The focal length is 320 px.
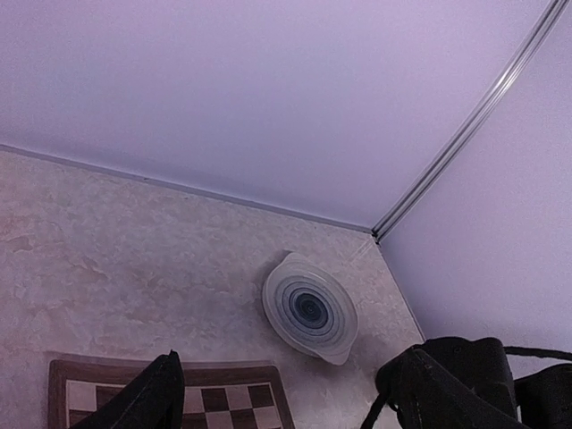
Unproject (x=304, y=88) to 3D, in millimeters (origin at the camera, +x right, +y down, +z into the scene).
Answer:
(31, -233, 549)

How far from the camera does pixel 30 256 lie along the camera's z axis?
0.330m

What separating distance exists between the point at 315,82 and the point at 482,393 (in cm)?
54.2

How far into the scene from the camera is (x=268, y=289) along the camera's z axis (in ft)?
1.647

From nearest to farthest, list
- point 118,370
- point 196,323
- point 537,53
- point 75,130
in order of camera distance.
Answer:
1. point 118,370
2. point 196,323
3. point 75,130
4. point 537,53

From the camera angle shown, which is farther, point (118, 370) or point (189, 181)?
point (189, 181)

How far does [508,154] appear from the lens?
60.6 cm

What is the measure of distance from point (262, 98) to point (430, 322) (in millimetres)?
644

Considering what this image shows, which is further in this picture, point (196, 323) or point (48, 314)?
point (196, 323)

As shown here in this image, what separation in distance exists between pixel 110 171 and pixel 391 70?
1.902 ft

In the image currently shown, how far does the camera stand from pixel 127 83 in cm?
45.0

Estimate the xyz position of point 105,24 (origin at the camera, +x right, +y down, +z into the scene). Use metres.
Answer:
(-0.279, -0.293, 0.368)

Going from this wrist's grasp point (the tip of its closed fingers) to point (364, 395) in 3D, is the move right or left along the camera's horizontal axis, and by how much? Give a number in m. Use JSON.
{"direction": "right", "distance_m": 0.126}

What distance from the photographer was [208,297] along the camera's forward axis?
455 millimetres

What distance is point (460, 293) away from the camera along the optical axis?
2.146ft

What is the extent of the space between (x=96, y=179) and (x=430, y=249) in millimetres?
775

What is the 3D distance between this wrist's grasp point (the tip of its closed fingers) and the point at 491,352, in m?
0.126

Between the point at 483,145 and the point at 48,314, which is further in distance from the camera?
the point at 483,145

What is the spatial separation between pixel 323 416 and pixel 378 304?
12.15 inches

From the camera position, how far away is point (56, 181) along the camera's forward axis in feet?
1.434

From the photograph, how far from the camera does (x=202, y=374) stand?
338 millimetres

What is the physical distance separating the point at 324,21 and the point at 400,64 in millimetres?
188

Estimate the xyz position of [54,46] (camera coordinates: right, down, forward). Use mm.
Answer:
(-374, -269, 358)

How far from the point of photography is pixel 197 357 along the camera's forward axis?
0.374 m

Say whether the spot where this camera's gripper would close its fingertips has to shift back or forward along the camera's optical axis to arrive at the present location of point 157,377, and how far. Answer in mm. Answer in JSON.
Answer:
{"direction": "back", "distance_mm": 18}

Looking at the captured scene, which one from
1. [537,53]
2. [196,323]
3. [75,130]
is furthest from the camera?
[537,53]

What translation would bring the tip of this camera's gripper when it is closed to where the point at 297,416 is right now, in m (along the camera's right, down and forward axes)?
(0.012, 0.229, 0.282)
